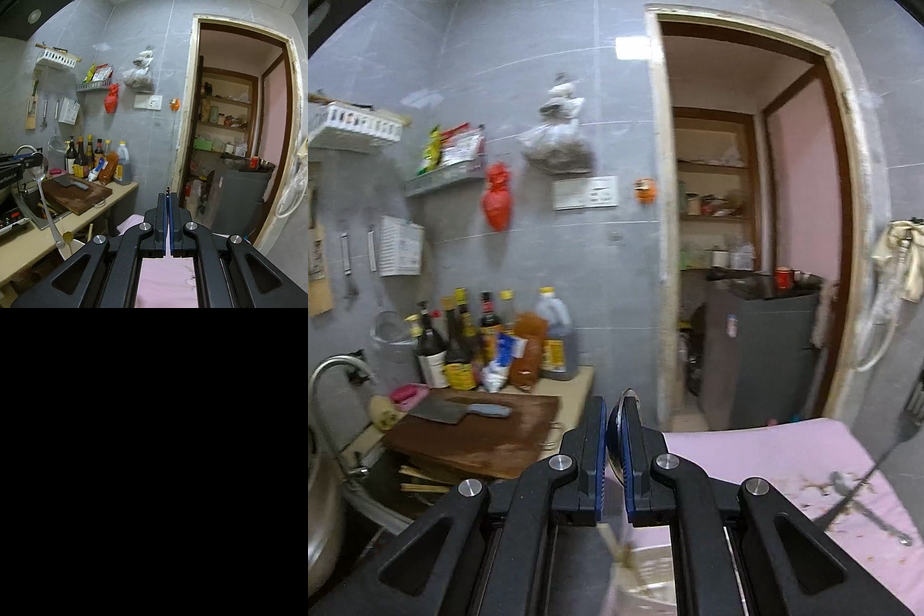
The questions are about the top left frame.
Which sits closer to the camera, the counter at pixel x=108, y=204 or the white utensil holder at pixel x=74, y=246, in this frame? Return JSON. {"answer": "white utensil holder"}
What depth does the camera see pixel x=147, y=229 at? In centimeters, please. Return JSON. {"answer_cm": 7.3}
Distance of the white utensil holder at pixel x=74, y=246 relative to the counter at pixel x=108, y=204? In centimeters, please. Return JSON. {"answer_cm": 38.0}
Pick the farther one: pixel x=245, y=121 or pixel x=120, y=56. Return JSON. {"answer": "pixel x=245, y=121"}
